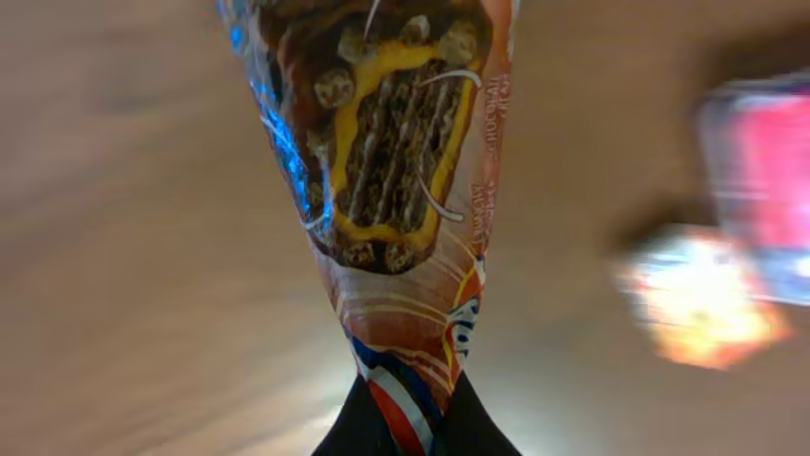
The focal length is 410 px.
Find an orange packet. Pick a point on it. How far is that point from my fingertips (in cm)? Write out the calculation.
Where the fingertips would meet: pixel (400, 377), depth ≈ 9.5 cm
Orange packet: pixel (684, 298), depth ≈ 23.7 cm
Ahead = object depth − fingertip depth = 23.7 − 9.5 = 14.2 cm
Right of the fingertips ≈ 16.5 cm
Down from the fingertips ≈ 0.7 cm
Total distance = √(ahead² + right² + down²) = √(14.2² + 16.5² + 0.7²) = 21.8 cm
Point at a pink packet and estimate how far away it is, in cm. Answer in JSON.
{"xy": [760, 177], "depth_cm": 22.4}
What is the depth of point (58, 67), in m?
0.258
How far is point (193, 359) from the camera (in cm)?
27.3
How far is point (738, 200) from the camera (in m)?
0.235
